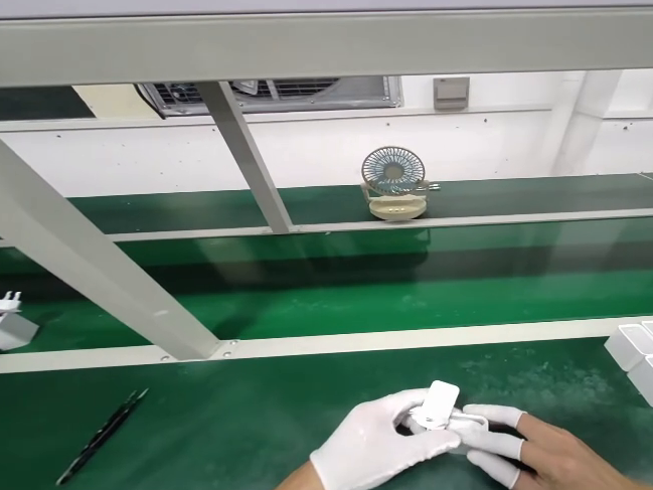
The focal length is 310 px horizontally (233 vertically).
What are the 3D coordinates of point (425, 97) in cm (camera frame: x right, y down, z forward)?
(59.3, -116.5, 193.4)

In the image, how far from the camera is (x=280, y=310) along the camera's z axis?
56.9cm

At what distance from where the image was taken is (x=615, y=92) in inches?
52.71

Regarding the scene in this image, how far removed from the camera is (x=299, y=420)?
0.358 m

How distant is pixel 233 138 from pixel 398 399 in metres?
0.664

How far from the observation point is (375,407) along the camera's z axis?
27.9 cm

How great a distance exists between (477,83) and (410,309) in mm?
1970

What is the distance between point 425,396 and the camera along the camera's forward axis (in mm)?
282

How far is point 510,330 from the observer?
0.364m

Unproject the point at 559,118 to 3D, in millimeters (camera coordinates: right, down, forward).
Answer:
(1411, -1054, 1741)

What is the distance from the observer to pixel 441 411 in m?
0.259

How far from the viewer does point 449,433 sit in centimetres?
23.2

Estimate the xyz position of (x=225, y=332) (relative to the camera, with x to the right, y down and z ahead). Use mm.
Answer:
(-150, 184, 542)

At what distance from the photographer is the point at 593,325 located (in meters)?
0.336
